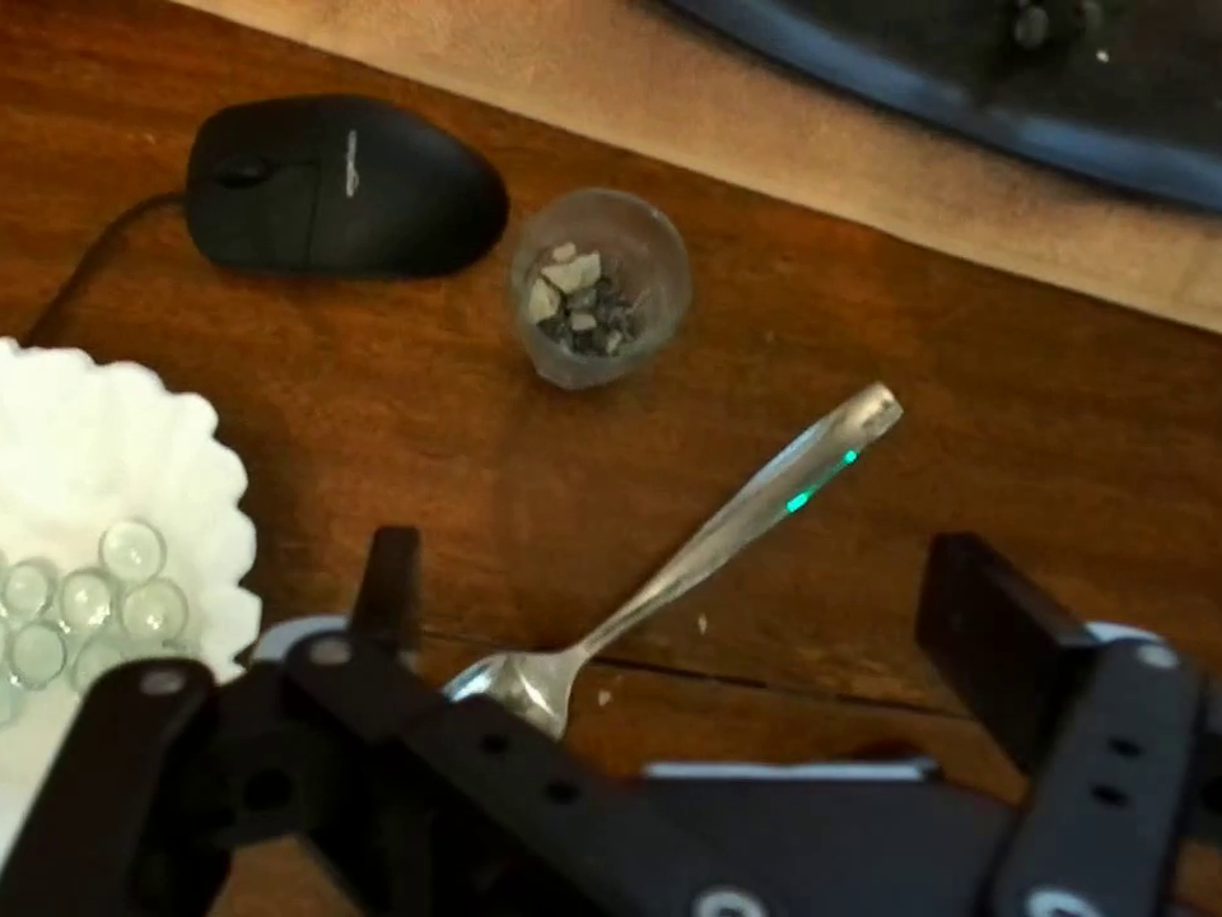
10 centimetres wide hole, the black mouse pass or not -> Yes
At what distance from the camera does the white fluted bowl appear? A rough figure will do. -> About 29 centimetres
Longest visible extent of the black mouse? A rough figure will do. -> About 11 centimetres
